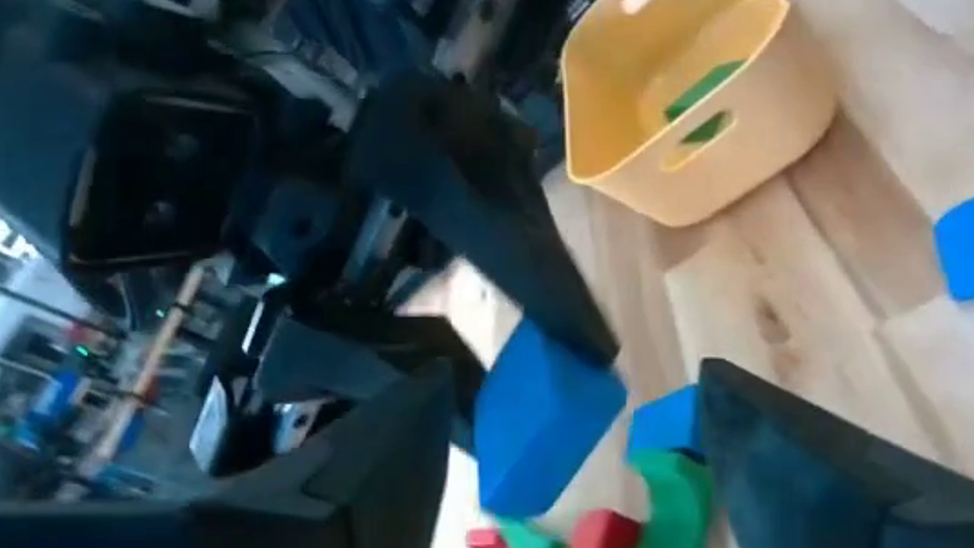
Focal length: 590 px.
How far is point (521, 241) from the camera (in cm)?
13.2
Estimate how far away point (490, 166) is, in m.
0.146
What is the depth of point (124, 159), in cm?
12.8
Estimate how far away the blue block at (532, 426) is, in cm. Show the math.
Actual size ~ 3.5 cm
Opposite edges: (483, 505), (577, 355)
Size in the image = sqrt((577 - 483)**2 + (505 - 355)**2) = 177 px
Depth = focal length * actual size / size in the image = 590 * 3.5 / 177 = 11.7 cm
